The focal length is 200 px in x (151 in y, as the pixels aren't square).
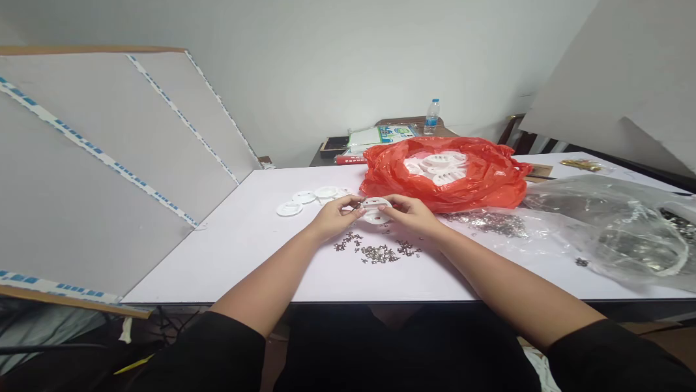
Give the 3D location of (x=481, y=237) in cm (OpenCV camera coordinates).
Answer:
(26.9, 11.1, 40.6)

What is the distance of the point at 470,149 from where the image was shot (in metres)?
0.63

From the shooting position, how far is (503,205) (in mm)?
432

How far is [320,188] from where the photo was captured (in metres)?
0.61

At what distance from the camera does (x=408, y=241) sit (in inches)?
16.36

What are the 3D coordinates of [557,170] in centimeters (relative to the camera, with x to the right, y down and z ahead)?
(63.8, -10.1, 61.5)

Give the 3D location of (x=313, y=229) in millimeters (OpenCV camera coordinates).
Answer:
(-62, 78, 362)

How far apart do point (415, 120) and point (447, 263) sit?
1.32 metres

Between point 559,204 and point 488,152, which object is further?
point 488,152

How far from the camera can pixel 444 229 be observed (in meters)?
0.33

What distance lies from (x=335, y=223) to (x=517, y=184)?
0.42m

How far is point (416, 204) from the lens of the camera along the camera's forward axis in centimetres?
35.8

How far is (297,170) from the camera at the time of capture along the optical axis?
0.75 metres

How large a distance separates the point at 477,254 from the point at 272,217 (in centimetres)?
45.6

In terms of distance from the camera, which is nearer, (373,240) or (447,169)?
(373,240)

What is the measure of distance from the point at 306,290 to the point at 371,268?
0.393 feet

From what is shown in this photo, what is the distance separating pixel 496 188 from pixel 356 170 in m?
0.41

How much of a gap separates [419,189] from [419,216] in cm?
8.1

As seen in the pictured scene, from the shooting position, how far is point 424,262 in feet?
1.19

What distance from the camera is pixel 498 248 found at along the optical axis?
379mm
